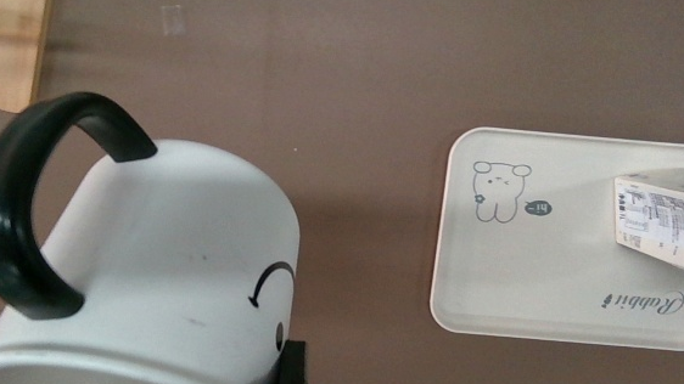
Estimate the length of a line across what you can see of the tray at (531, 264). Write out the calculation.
Real size ~ 21.7 cm
Opposite edges: (558, 339), (574, 137)
Size in the image = sqrt((574 - 558)**2 + (339 - 137)**2) = 203 px
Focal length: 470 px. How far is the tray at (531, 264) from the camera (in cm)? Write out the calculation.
Distance from the camera = focal length * real size / size in the image = 470 * 21.7 / 203 = 50.2 cm
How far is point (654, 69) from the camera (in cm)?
46.4
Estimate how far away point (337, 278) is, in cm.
50.3
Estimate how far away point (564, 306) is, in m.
0.503
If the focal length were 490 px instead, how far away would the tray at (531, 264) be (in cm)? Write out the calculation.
Distance from the camera = focal length * real size / size in the image = 490 * 21.7 / 203 = 52.4 cm
